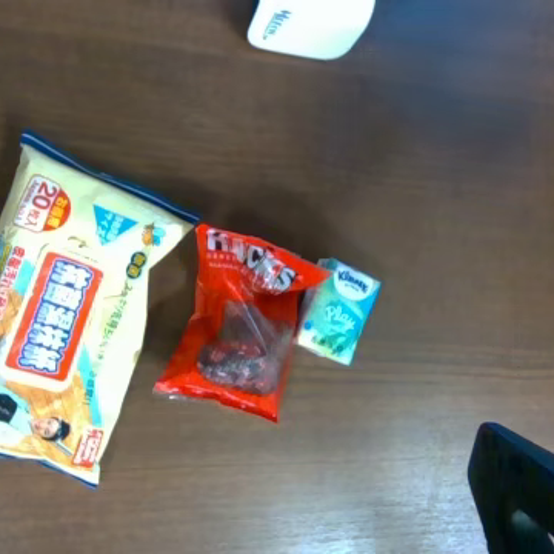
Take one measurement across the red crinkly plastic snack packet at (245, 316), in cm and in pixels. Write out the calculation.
Physical size ≈ 12.4 cm
Opposite edges: (222, 404), (265, 242)
Size in pixels = √((265 − 222)² + (404 − 242)²) = 168 px
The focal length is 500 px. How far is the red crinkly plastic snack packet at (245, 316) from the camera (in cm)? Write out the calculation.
Depth = focal length × physical size ÷ size in pixels = 500 × 12.4 ÷ 168 = 36.9 cm
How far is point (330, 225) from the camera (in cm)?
43.5
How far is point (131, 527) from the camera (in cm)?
38.8
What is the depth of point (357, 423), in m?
0.438
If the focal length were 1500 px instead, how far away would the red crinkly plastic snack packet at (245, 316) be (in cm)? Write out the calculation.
Depth = focal length × physical size ÷ size in pixels = 1500 × 12.4 ÷ 168 = 110.7 cm
